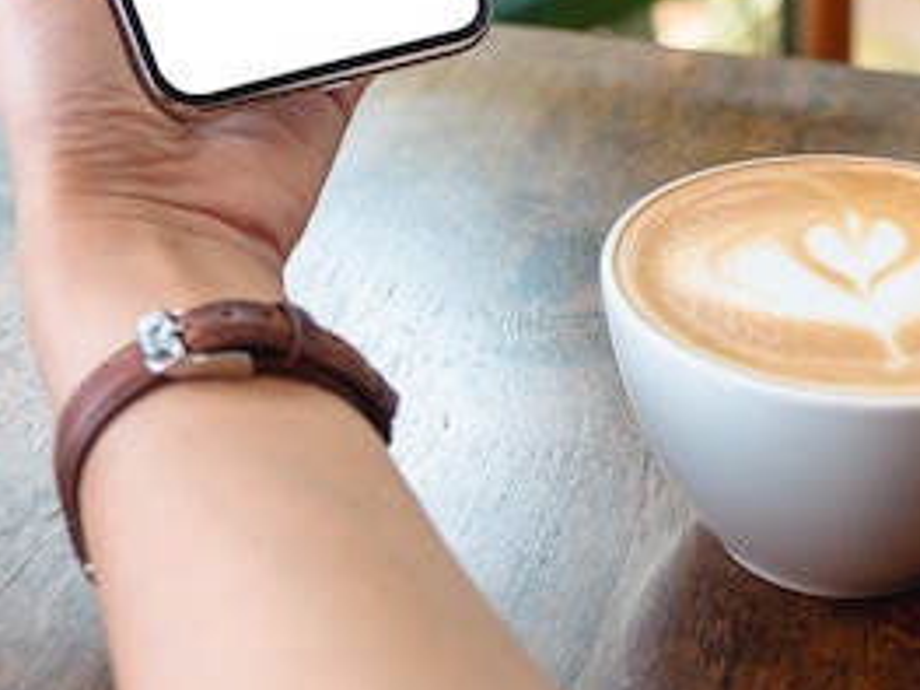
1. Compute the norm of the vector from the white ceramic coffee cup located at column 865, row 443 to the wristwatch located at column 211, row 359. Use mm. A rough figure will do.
131
